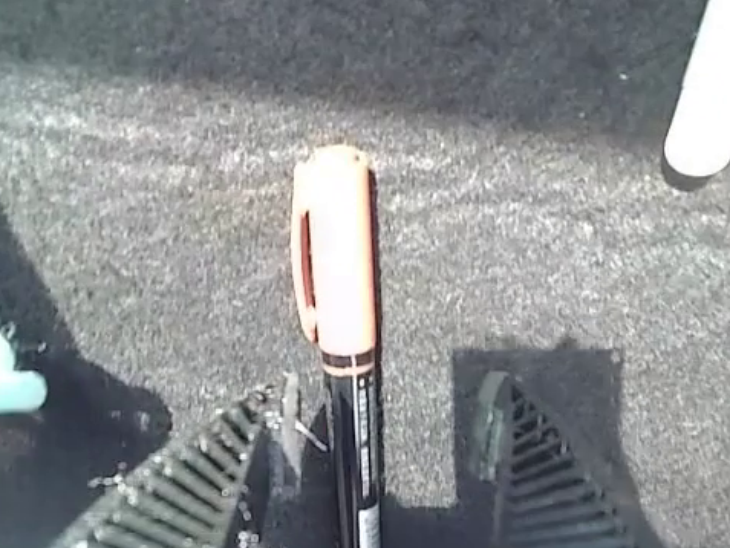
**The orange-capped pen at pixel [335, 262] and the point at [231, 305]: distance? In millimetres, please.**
31 millimeters

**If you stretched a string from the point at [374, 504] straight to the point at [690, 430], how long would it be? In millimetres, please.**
76 millimeters

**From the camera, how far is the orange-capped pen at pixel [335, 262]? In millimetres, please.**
138 millimeters

